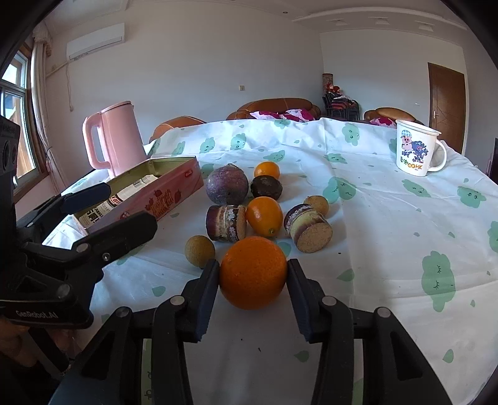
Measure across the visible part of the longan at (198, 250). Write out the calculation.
Real size: about 2.5 cm
Endpoints: (188, 260), (211, 240)
Size in the image = sqrt((211 - 188)^2 + (260 - 240)^2) = 30 px
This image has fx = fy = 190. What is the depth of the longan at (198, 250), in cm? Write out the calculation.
Distance from the camera = focal length * real size / size in the image = 190 * 2.5 / 30 = 15.8 cm
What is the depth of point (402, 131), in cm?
24.9
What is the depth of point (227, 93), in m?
2.487
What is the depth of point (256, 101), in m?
2.799
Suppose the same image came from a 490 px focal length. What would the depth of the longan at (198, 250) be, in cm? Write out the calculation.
Distance from the camera = focal length * real size / size in the image = 490 * 2.5 / 30 = 40.8 cm
